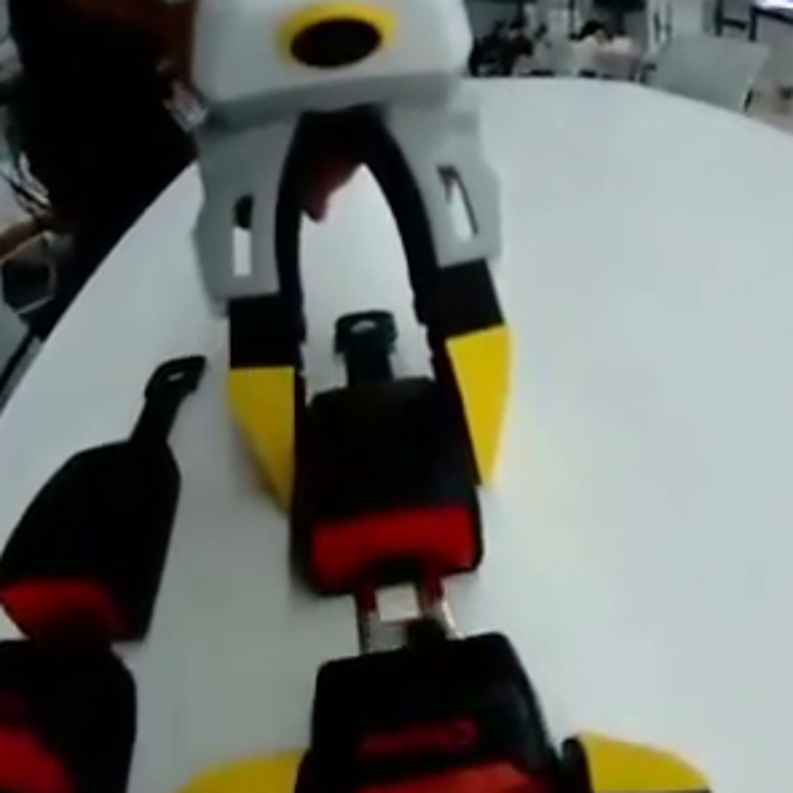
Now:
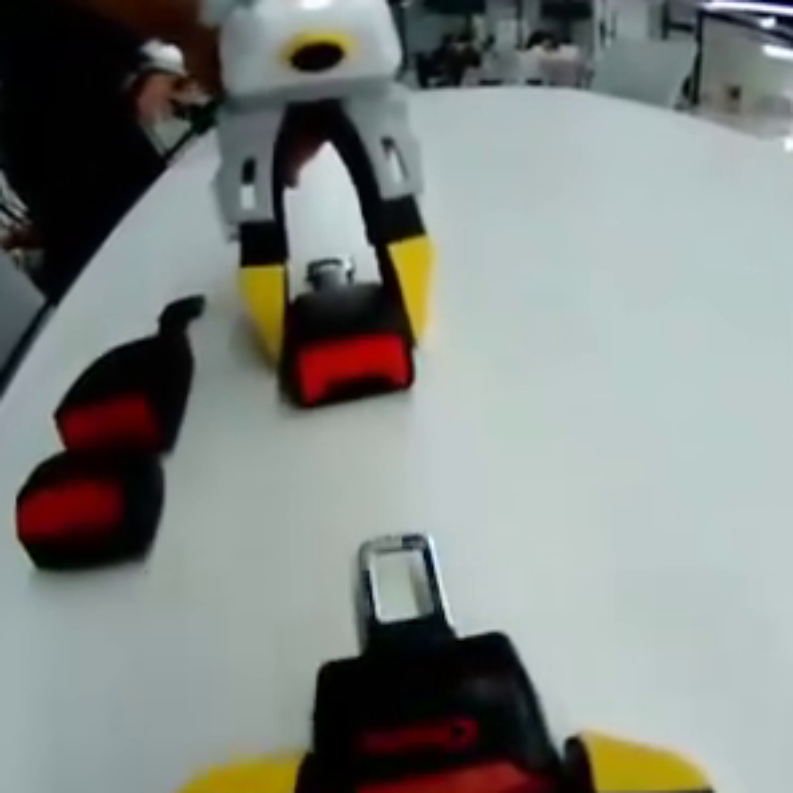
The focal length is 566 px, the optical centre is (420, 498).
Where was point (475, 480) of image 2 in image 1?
hidden
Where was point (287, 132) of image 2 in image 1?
[302, 156]
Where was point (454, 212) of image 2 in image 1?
[521, 244]
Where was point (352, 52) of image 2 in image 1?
[394, 33]
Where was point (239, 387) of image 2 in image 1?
[241, 524]
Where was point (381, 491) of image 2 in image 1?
hidden
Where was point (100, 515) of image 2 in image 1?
[49, 775]
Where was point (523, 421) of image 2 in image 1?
[626, 635]
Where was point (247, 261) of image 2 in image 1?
[239, 357]
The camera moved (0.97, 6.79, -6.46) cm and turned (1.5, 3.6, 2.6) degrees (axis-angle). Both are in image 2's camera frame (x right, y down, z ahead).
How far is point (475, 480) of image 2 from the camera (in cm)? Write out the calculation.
In image 1: hidden, so can't triangulate
Depth ≈ 19.0 cm
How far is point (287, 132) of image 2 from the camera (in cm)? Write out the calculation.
In image 1: (302, 156)
Lens distortion: too large to triangulate
Depth ≈ 22.9 cm
